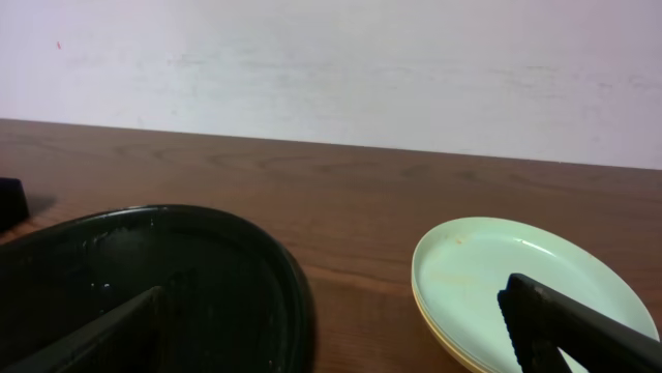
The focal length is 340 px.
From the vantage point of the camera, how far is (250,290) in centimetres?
31.7

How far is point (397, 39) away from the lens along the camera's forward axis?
52.4 centimetres

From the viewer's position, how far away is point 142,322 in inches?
3.21

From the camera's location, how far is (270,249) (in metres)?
0.349

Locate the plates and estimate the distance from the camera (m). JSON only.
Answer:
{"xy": [478, 278], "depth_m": 0.320}

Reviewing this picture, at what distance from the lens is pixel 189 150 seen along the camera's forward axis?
0.610 meters

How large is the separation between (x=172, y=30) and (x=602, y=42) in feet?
2.244

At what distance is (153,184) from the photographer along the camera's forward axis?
0.504m

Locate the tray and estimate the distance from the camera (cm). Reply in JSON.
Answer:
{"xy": [123, 258], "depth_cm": 35.7}

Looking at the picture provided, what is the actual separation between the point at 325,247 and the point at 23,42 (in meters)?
0.760

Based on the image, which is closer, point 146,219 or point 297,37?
point 146,219

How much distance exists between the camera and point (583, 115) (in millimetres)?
524

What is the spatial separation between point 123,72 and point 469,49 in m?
0.633

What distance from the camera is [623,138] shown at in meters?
0.528

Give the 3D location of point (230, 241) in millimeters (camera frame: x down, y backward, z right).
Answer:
(63, -375, -109)

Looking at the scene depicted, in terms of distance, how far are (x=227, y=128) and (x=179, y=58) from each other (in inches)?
5.94

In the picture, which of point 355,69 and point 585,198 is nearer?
point 585,198

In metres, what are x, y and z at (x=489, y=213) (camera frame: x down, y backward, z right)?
(0.037, -0.432, 0.209)

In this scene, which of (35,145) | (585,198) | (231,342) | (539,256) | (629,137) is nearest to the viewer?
(231,342)
